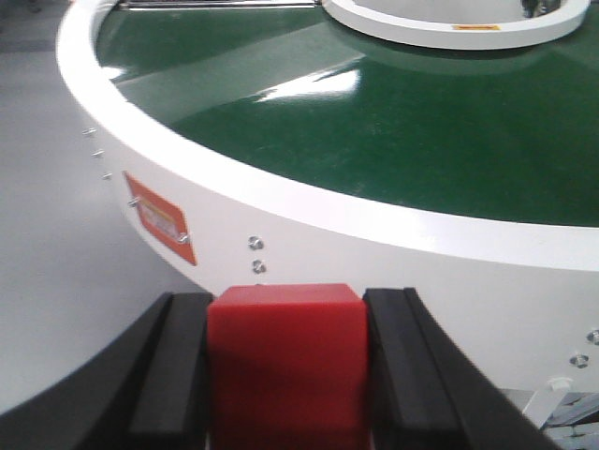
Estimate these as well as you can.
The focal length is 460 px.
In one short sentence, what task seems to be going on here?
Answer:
A gripper is holding a red block near the edge of a green surface with a white rim.
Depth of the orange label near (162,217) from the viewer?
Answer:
I'd estimate 66.1 cm.
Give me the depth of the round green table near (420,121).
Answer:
Around 68.8 cm.
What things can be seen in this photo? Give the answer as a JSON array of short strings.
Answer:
["red block", "dark gripper fingers", "dark green surface", "curved white rim", "orange label", "screws", "grey floor"]
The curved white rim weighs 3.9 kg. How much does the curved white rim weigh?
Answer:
3.9 kg
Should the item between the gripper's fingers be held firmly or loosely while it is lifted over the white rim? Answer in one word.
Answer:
Firmly
